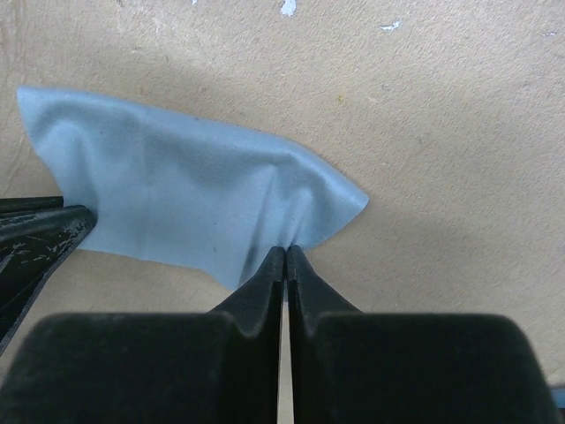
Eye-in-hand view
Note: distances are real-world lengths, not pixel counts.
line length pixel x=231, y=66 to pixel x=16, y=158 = 4.0 inches
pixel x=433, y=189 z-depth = 5.5 inches
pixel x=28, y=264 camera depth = 4.9 inches
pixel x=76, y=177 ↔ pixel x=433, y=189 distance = 5.8 inches
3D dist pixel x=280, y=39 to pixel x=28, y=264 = 4.8 inches
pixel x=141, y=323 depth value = 1.3 inches
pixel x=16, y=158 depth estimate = 5.7 inches
